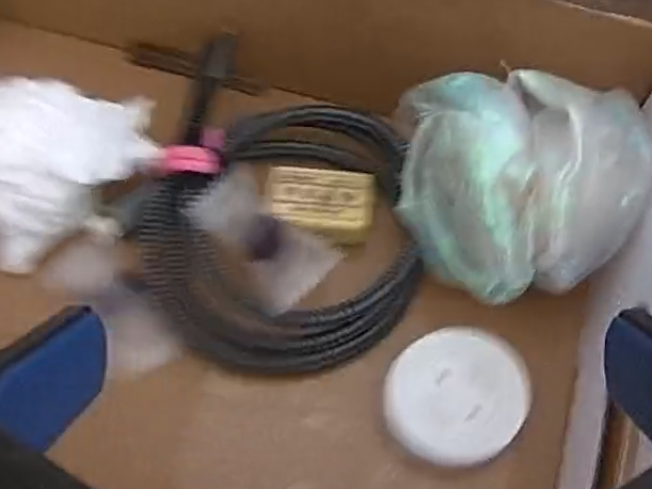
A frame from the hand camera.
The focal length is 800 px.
If I put my fingers on the left side of the white disc, from the camera's view, are they between the white disc and the crumpled white tissue? yes
If the white disc stays put and the crumpled white tissue is nudged sideways toward it, is the crumpled white tissue nudged right or left? right
If you index the photo as a matrix with rows counted from the top, does the crumpled white tissue sit in an earlier row than the white disc? yes
